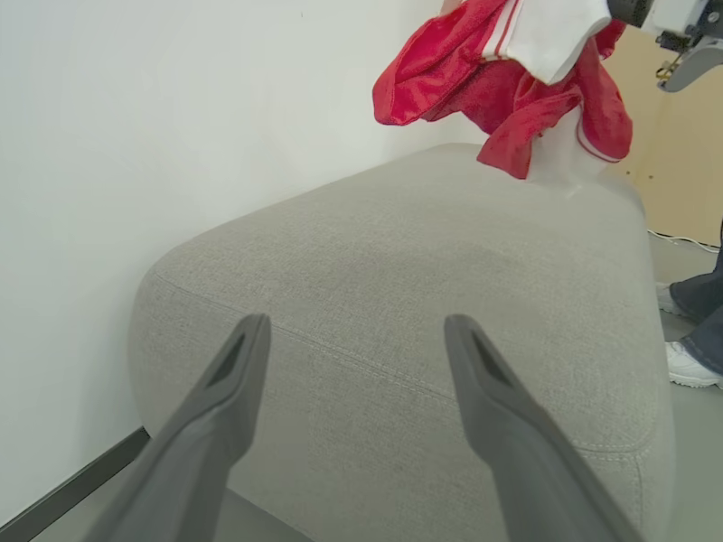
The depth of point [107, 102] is 425 mm.
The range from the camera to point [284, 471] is 378 mm.
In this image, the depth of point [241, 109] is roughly 575 mm.
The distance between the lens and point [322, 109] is 710 mm.
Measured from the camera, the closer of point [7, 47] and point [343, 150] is point [7, 47].
